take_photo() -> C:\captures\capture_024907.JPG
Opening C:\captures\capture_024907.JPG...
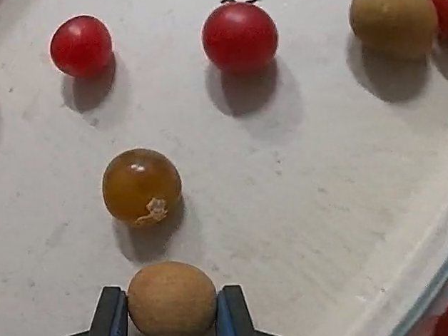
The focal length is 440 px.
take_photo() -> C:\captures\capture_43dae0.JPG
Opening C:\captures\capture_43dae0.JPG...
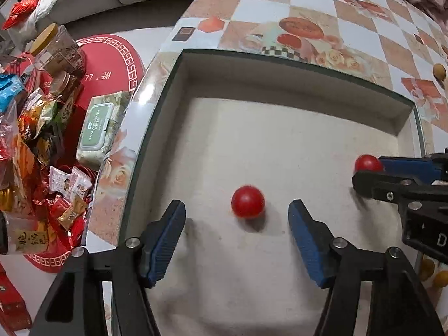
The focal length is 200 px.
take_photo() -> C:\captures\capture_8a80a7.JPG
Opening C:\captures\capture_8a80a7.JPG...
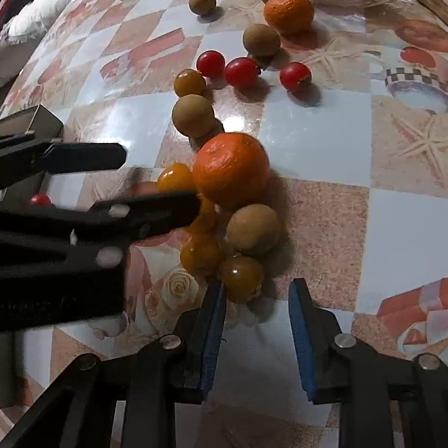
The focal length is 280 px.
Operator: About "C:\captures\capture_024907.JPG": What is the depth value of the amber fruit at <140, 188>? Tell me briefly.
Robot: Its depth is about 120 millimeters.
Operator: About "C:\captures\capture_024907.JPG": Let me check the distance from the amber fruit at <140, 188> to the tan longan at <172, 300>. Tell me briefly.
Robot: My estimate is 32 millimeters.
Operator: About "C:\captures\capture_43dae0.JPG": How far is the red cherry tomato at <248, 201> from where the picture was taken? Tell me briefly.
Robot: I'd estimate 118 millimeters.
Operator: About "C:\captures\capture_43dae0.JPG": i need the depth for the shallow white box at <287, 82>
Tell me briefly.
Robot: That's 154 millimeters.
